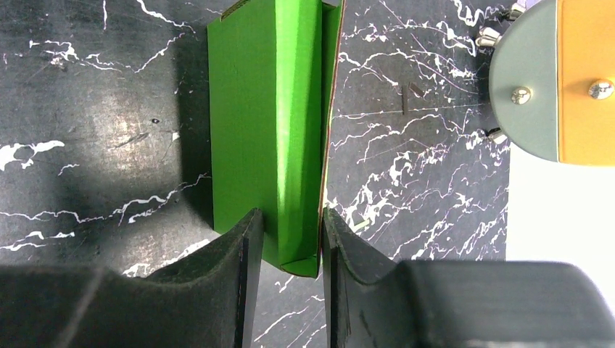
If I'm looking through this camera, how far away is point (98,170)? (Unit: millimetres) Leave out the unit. 158
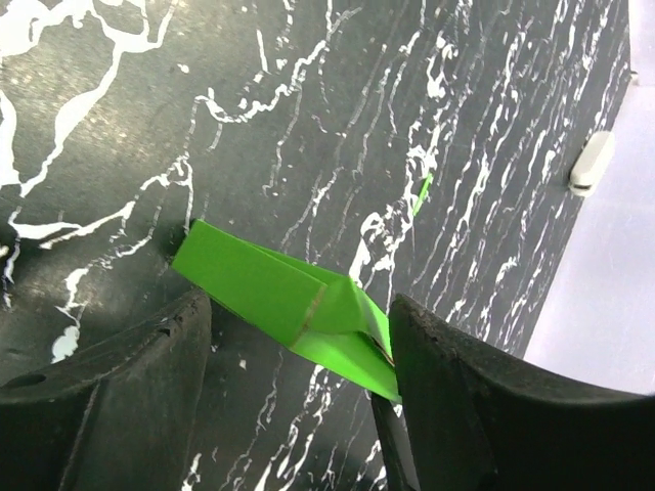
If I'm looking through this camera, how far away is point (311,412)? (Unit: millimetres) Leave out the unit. 302
